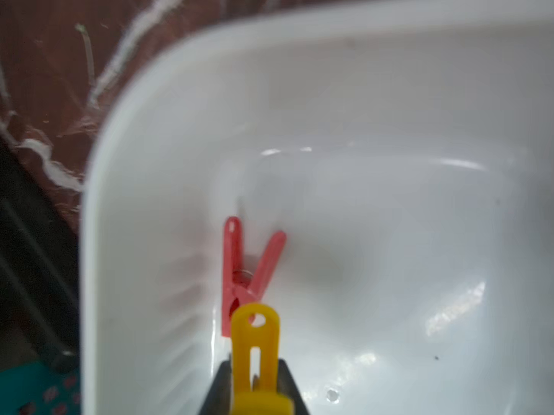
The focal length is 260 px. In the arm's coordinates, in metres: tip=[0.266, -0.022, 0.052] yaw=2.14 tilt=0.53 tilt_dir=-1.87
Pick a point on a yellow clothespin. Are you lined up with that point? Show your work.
Yellow clothespin: pixel (255, 341)
Going straight down, the gripper lands at: (277, 329)
Gap right in the image: about 0.007 m (measured in the arm's xy plane; from this camera angle, the point appears left of the landing spot)
Gap up in the image: about 0.020 m (measured in the arm's xy plane; from this camera angle, the point appears below the landing spot)
Image right, in the arm's axes = (cos(yaw), sin(yaw)) = (cos(2.14), sin(2.14)) = (-0.539, 0.842)
Image up, in the arm's axes = (-sin(yaw), cos(yaw)) = (-0.842, -0.539)
Move = gap right * image right + gap up * image up = 0.007 * (-0.539, 0.842) + 0.020 * (-0.842, -0.539) = (-0.021, -0.005) m
New position = tip + move = (0.266, -0.022) + (-0.021, -0.005) = (0.245, -0.027) m
Distance to move = sqrt((-0.021)^2 + (-0.005)^2) = 0.022 m
Lined up (within 0.02 m)? 0.022 >= 0.02, so no
